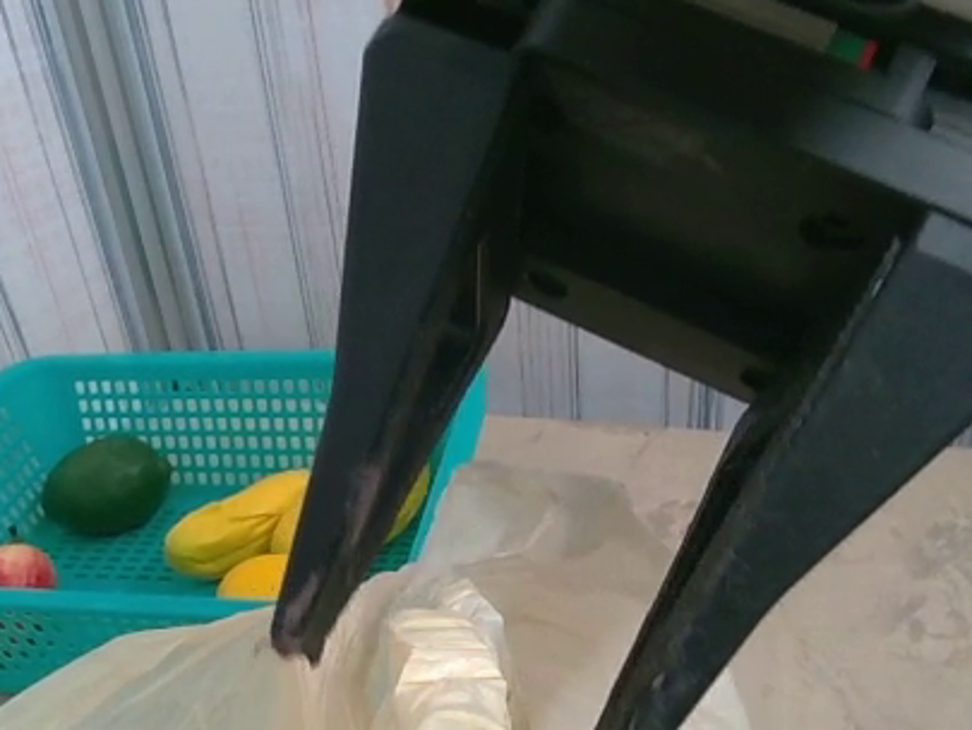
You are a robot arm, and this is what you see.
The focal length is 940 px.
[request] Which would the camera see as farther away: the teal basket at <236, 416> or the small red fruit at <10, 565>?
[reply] teal basket
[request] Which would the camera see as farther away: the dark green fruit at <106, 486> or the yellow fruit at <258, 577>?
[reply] dark green fruit
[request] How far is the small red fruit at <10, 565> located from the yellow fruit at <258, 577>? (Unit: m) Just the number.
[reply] 0.163
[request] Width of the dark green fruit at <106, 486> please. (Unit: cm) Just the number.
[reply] 7.6
